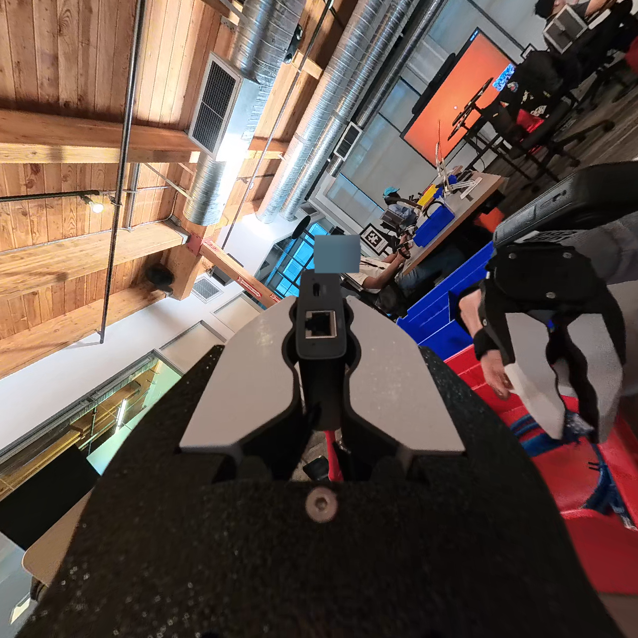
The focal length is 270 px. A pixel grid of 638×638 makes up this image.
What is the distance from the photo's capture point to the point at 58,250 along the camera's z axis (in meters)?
2.68

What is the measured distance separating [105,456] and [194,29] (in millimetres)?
4390

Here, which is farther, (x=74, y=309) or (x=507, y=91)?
(x=74, y=309)

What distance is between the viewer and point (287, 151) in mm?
4566

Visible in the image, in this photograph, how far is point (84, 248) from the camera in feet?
9.40

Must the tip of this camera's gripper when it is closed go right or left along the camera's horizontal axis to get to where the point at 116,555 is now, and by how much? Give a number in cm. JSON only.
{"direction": "left", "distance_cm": 3.4}

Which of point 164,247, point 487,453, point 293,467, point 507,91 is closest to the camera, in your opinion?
point 487,453

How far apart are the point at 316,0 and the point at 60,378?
18.351 ft

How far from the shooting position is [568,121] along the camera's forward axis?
3.56 metres

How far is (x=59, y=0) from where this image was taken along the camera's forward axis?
1671mm

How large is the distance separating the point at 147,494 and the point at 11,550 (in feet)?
13.27

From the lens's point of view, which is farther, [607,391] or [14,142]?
[14,142]

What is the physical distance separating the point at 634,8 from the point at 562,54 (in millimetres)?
797

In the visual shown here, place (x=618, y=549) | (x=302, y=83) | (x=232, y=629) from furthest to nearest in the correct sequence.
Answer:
(x=302, y=83) → (x=618, y=549) → (x=232, y=629)

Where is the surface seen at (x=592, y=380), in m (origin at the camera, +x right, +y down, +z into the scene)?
(0.190, 0.043, 0.186)

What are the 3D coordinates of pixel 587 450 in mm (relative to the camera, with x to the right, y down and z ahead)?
(256, 125, 255)

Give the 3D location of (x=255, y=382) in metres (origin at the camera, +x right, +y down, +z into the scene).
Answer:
(-0.019, 0.019, 0.080)

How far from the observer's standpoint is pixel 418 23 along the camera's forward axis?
4514 mm

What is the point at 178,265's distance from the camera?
4327 mm

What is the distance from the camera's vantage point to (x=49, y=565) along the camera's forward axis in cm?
99.7

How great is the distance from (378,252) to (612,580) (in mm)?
2803

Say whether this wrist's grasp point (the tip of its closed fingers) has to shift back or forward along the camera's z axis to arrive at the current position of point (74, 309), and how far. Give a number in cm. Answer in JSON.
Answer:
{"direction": "forward", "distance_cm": 343.1}

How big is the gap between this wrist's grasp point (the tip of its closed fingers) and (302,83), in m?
5.58

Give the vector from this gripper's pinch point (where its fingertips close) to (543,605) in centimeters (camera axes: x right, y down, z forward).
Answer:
(3.2, 5.1, -10.5)

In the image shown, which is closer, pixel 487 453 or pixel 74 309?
pixel 487 453

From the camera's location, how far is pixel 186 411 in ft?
0.23

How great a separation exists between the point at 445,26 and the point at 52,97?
608.9cm
